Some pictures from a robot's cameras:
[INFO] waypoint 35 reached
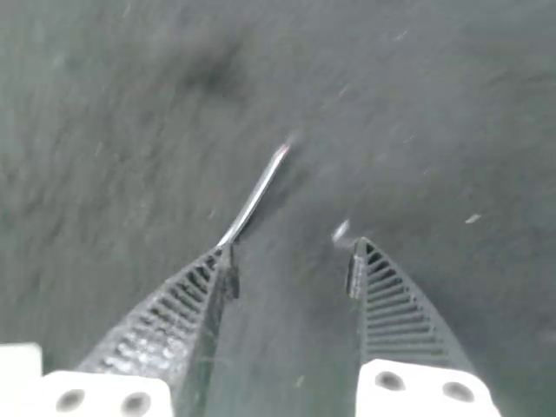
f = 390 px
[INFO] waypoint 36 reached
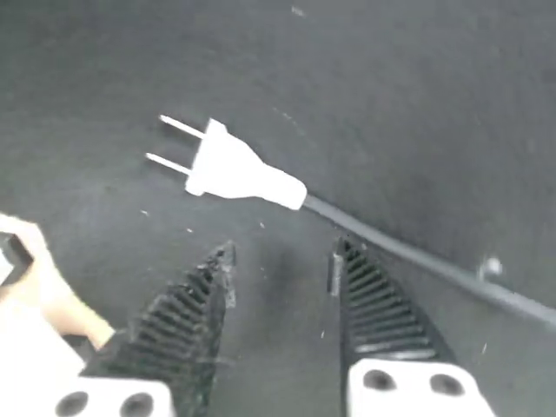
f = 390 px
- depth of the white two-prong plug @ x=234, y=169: 13.8 centimetres
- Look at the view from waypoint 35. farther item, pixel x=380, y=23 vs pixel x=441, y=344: pixel x=380, y=23
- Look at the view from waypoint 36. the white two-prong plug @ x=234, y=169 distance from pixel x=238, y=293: 5.3 centimetres
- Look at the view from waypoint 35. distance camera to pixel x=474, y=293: 14.1 centimetres
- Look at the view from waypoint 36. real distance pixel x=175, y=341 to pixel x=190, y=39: 8.7 centimetres
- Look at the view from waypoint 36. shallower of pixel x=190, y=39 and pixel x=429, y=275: pixel x=190, y=39
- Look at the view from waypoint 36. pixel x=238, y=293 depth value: 16.0 centimetres
